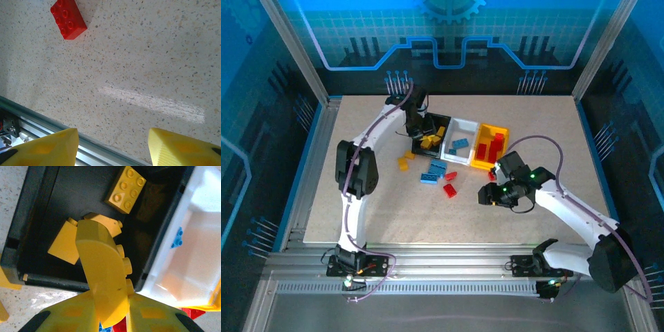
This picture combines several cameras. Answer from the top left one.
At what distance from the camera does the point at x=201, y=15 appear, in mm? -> ~130 mm
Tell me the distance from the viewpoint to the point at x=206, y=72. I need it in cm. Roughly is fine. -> ~14 cm
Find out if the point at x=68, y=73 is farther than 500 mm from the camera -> no
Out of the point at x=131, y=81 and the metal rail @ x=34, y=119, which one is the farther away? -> the metal rail @ x=34, y=119
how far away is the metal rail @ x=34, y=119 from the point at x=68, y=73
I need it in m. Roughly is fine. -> ~0.19 m
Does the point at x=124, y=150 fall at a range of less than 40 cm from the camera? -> yes
